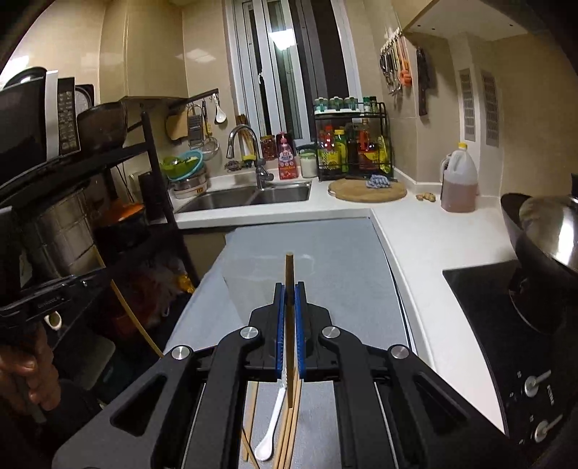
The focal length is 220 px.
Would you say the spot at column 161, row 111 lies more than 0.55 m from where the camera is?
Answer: yes
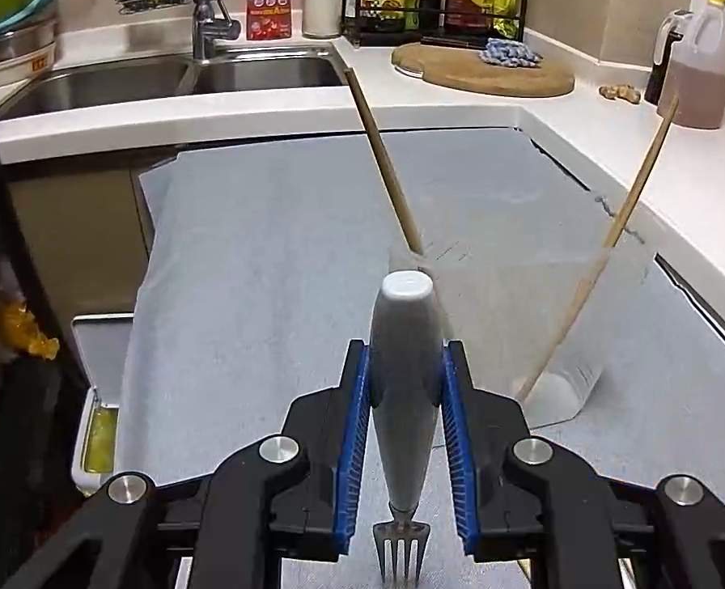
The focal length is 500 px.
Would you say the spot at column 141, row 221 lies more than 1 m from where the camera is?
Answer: no
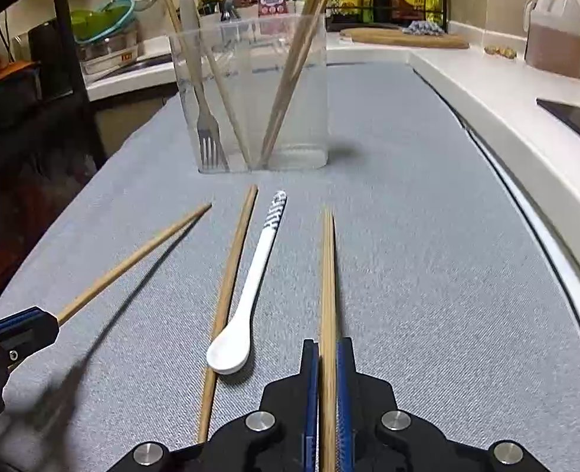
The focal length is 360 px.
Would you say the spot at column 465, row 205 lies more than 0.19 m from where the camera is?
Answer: yes
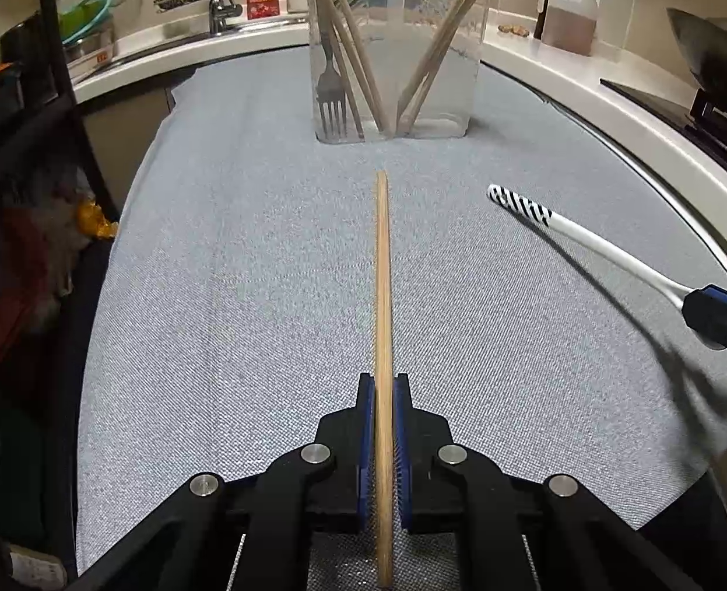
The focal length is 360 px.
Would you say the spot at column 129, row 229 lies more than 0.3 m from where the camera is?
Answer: no
